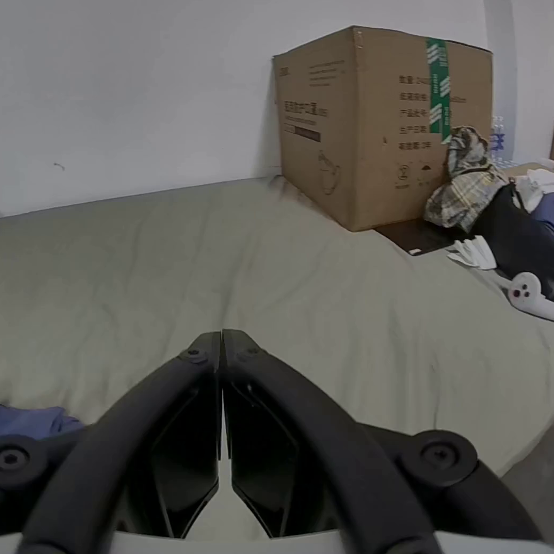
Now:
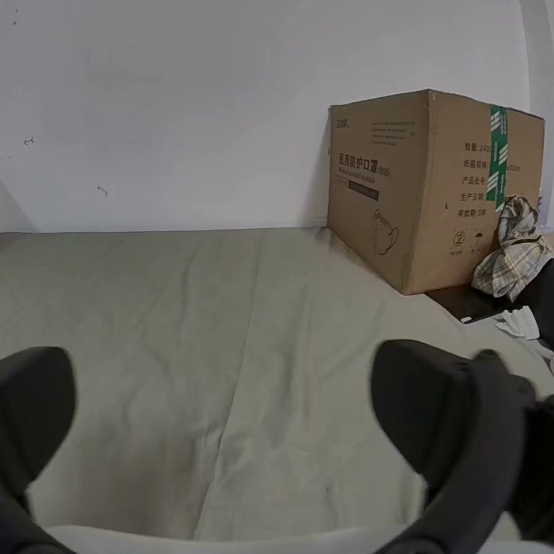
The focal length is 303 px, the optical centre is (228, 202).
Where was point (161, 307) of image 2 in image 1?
[113, 264]
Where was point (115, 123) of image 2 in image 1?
[64, 99]
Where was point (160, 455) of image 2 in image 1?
[102, 394]
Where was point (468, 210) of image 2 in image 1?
[411, 143]
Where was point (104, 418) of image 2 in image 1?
[57, 367]
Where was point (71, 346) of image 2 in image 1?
[29, 314]
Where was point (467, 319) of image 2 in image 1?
[416, 251]
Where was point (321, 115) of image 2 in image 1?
[263, 66]
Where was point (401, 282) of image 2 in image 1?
[347, 219]
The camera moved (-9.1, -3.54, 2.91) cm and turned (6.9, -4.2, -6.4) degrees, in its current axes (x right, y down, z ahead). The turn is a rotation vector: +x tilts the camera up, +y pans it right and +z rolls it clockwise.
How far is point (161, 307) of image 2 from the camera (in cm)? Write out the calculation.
Match in image 1: (113, 264)
Lens distortion: too large to triangulate
Depth by eye ≈ 63.9 cm
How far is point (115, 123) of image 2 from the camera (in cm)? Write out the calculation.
Match in image 1: (64, 99)
Lens distortion: too large to triangulate
Depth by eye ≈ 110.5 cm
